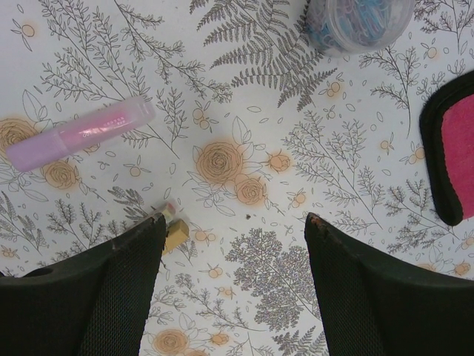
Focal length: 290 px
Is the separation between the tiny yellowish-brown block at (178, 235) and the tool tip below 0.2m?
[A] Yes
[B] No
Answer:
A
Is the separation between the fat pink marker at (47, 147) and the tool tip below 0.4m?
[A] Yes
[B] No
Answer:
A
